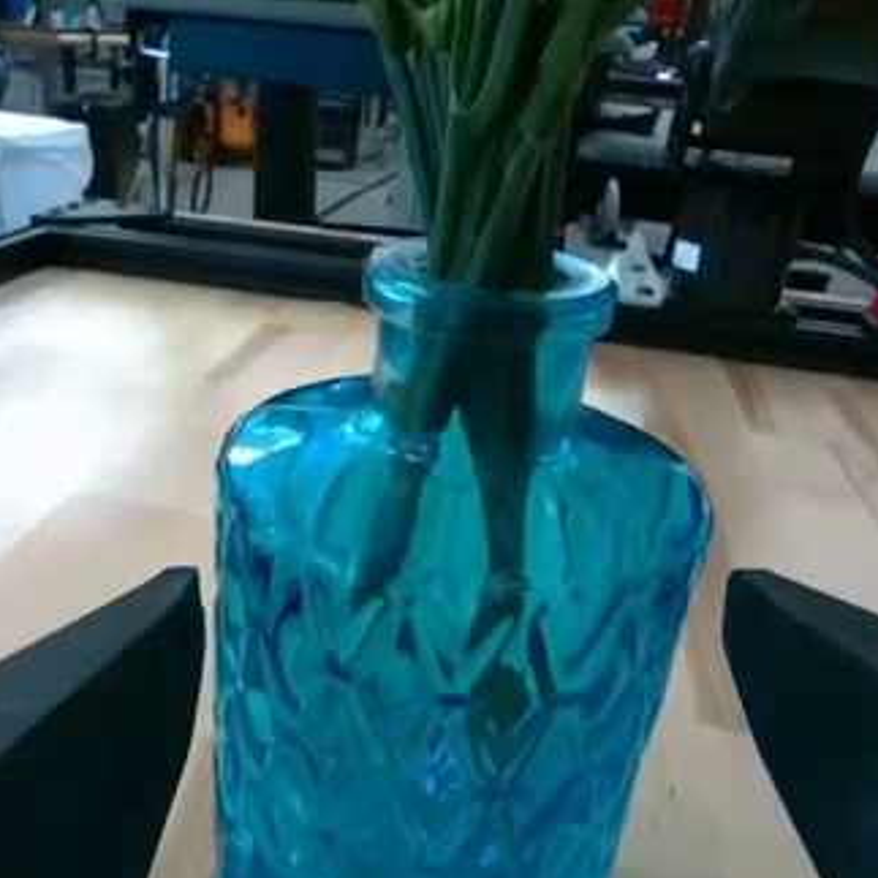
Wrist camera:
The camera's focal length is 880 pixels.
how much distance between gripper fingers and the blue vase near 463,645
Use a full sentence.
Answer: The distance from the fingertips to the blue vase near 463,645 is 1.3 cm.
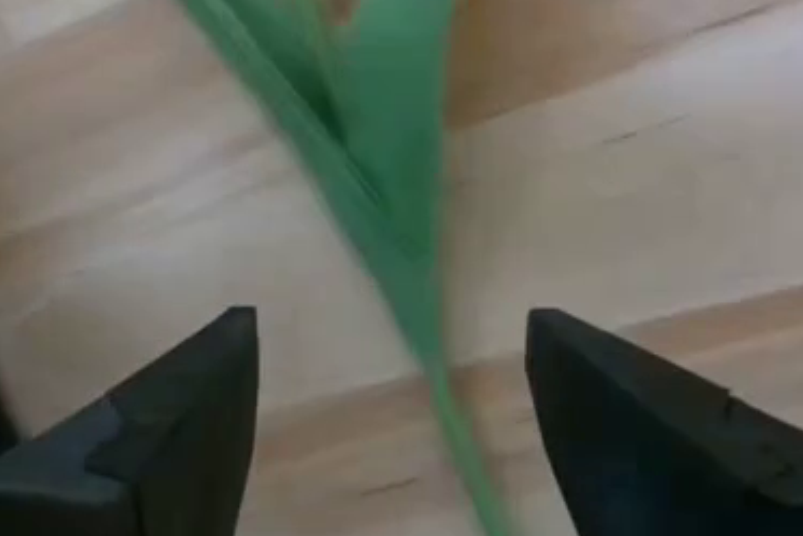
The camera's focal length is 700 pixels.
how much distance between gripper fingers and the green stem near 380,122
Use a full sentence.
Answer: The distance from the fingertips to the green stem near 380,122 is 3.6 cm.
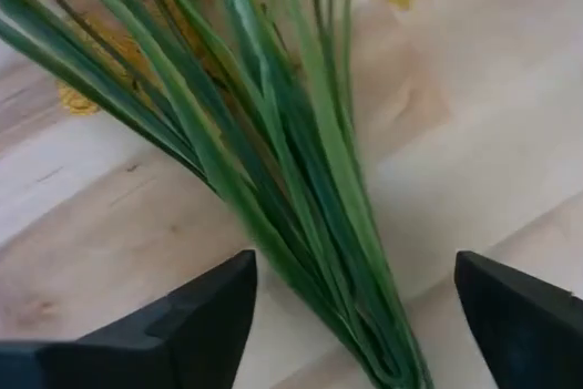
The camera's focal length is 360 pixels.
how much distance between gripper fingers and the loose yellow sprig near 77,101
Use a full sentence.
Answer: The distance from the fingertips to the loose yellow sprig near 77,101 is 9.5 cm.
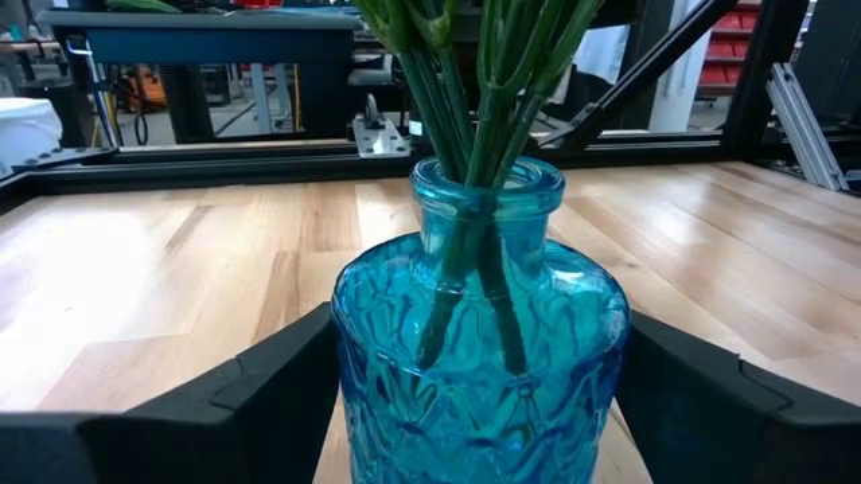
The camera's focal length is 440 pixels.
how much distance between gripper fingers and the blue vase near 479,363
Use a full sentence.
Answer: The distance from the fingertips to the blue vase near 479,363 is 3.5 cm.
